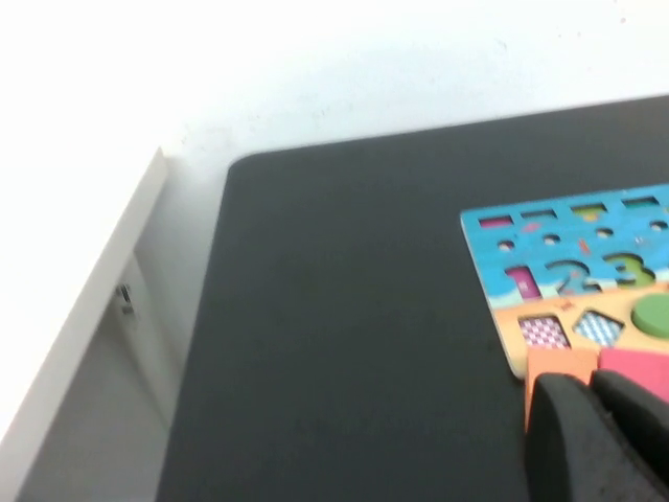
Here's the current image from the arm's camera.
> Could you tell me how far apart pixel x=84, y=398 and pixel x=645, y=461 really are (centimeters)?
74.5 centimeters
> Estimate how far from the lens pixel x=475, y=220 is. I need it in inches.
20.3 inches
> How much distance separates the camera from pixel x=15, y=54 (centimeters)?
62.2 centimeters
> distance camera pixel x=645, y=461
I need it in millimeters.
88 millimeters
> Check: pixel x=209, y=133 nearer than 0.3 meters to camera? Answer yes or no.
no
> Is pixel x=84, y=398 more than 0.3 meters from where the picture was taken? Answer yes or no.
yes
